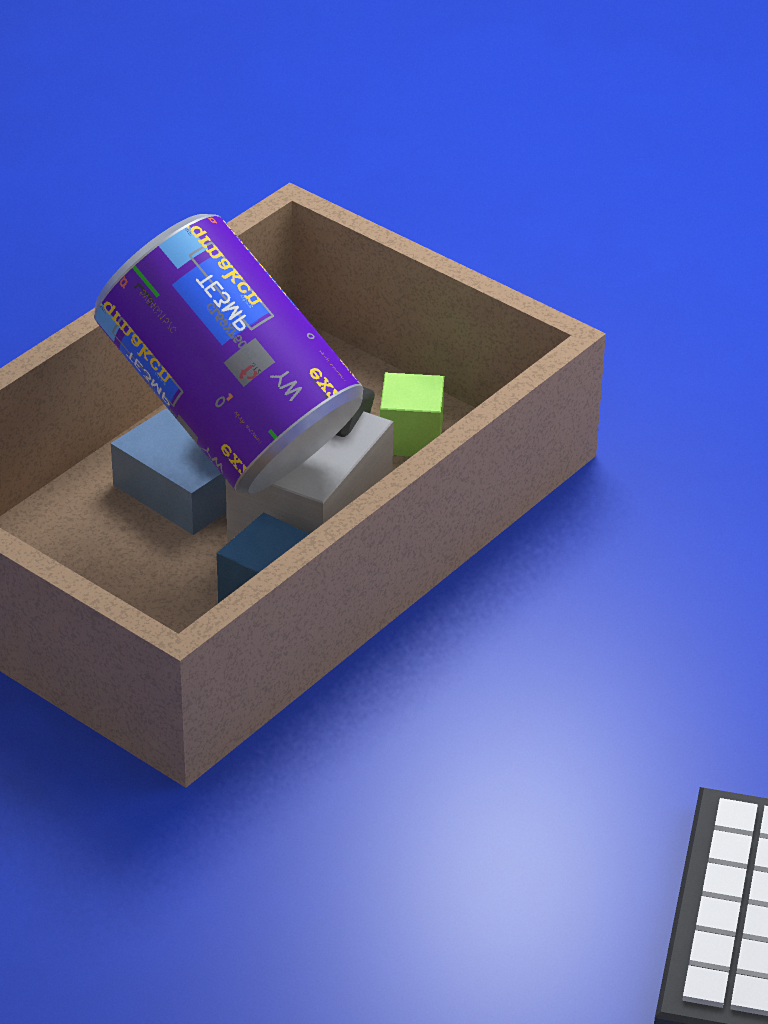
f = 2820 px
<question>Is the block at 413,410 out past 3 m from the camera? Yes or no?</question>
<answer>No</answer>
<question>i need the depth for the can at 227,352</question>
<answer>1.24 m</answer>
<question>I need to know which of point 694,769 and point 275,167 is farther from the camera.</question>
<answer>Point 275,167</answer>
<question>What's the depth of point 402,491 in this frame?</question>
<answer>1.26 m</answer>
